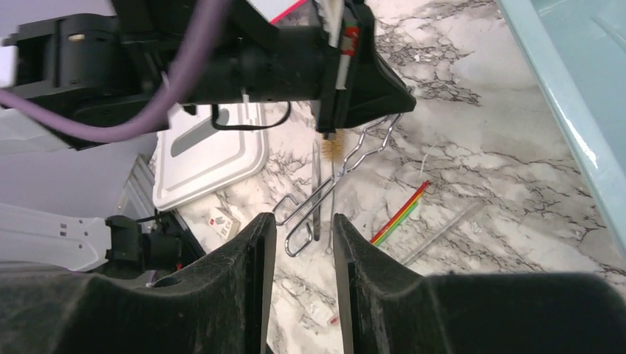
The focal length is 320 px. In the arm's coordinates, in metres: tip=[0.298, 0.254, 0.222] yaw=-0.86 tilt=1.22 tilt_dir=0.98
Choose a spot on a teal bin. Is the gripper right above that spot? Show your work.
Teal bin: pixel (568, 31)
Where the gripper would land: (438, 241)
Gap right in the image ≈ 0.129 m
Gap up in the image ≈ 0.168 m
Image right, in the arm's axes = (cos(yaw), sin(yaw)) = (cos(-0.86), sin(-0.86)) = (0.652, -0.758)
Image up, in the arm's axes = (-sin(yaw), cos(yaw)) = (0.758, 0.652)
Move = gap right * image right + gap up * image up = 0.129 * (0.652, -0.758) + 0.168 * (0.758, 0.652) = (0.211, 0.012) m
New position = tip + move = (0.298, 0.254) + (0.211, 0.012) = (0.509, 0.266) m
Distance to move = sqrt(0.211^2 + 0.012^2) = 0.211 m
Lined up (within 0.02 m)? 0.211 >= 0.02, so no
